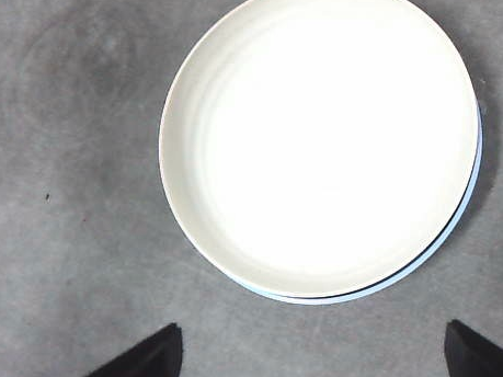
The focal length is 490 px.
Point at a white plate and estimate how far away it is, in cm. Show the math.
Location: (321, 139)
Endpoints: (174, 215), (466, 69)
Size in pixels = sqrt((466 - 174)^2 + (215 - 69)^2) = 326 px
Physical size ≈ 20.5 cm
Depth = focal length * physical size / size in pixels = 490 * 20.5 / 326 = 30.8 cm
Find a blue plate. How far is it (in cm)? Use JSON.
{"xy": [469, 193], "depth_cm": 28.9}
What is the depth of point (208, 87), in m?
0.370
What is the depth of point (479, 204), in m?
0.308
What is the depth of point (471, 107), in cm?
29.4
